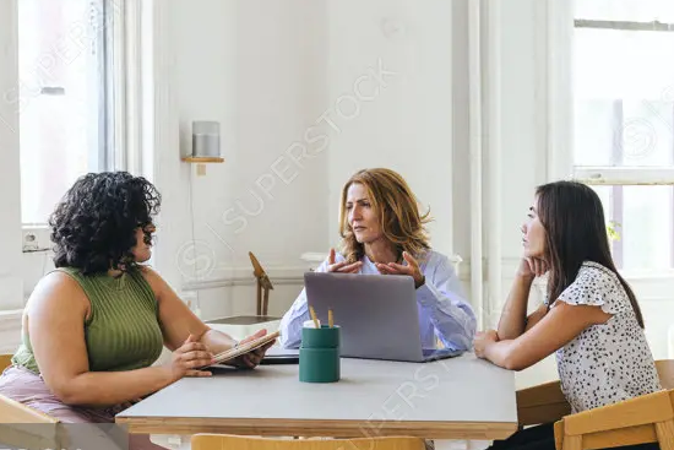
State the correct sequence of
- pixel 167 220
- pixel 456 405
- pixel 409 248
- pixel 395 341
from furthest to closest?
pixel 167 220
pixel 409 248
pixel 395 341
pixel 456 405

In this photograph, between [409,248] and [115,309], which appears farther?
[409,248]

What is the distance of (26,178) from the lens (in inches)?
162

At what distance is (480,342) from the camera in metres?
2.86

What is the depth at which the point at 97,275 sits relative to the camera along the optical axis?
2.73 metres

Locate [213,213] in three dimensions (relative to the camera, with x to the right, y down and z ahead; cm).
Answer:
(-53, -5, 479)

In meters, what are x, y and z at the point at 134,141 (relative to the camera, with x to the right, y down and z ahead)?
(-0.82, -0.34, 4.51)

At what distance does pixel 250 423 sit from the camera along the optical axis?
2086mm

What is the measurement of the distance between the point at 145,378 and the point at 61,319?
9.2 inches

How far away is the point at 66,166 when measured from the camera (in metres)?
4.29

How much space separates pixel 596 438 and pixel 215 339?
1003 millimetres

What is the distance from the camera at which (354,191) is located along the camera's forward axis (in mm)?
3237

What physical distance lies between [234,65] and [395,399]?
9.46ft

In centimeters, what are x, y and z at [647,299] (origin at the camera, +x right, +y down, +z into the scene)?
(152, 37, 536)

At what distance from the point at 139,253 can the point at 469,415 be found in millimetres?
1064

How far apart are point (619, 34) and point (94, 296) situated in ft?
11.8

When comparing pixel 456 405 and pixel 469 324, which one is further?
pixel 469 324

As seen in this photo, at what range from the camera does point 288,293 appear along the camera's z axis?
16.3ft

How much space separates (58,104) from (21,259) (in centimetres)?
64

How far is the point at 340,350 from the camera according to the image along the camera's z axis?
101 inches

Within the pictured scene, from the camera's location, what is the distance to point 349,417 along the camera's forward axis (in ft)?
6.71

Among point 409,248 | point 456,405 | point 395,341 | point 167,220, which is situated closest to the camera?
point 456,405

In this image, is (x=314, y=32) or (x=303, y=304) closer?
(x=303, y=304)
